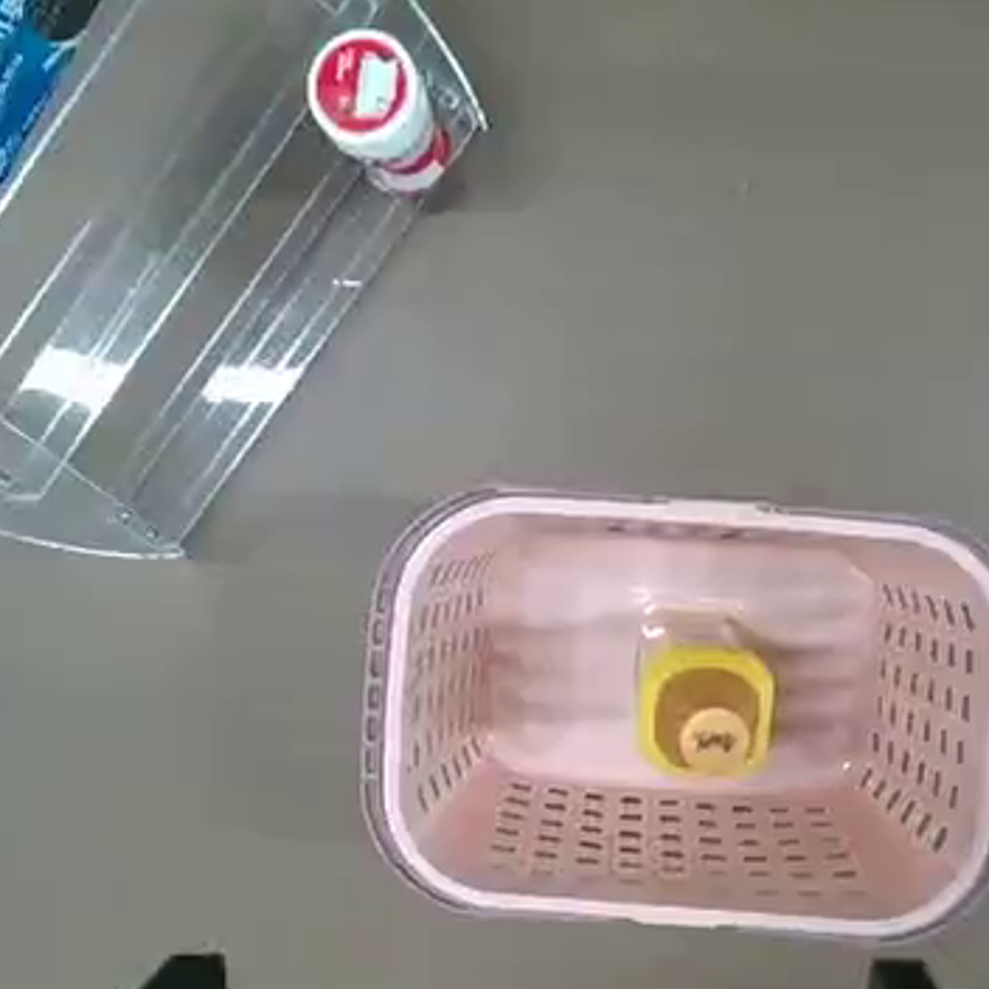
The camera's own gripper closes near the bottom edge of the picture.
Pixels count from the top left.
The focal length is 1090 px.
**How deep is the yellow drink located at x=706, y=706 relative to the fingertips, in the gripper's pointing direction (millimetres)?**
316 millimetres

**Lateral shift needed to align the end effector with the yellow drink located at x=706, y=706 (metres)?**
0.044 metres to the right

